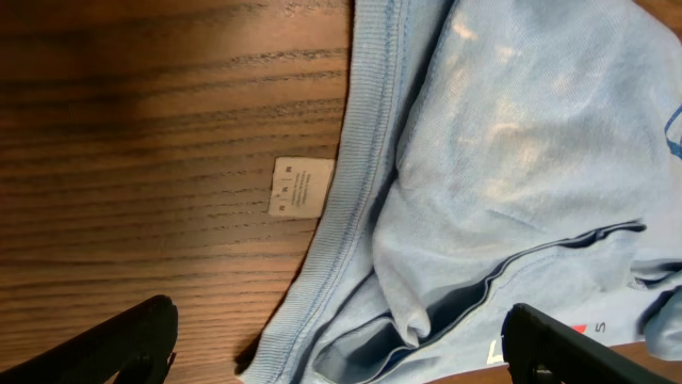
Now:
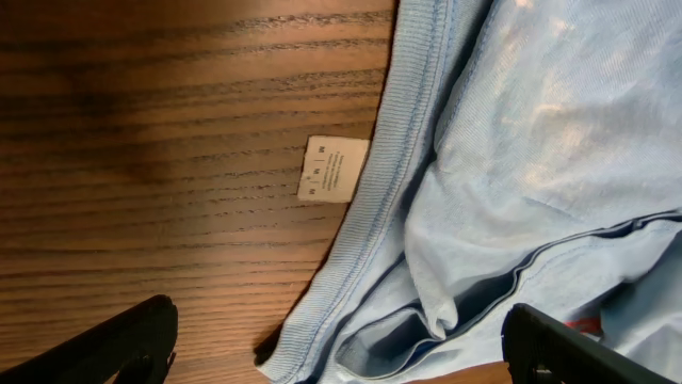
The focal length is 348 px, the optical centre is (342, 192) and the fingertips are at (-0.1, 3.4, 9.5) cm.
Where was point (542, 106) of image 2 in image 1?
[500, 125]
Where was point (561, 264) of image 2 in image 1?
[531, 273]
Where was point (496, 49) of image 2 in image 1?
[445, 77]
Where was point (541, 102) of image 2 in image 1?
[498, 122]
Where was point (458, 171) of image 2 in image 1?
[420, 187]
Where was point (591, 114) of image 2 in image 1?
[547, 132]
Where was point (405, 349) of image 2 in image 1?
[382, 357]
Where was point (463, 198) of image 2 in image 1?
[427, 212]
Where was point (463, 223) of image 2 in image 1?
[429, 235]
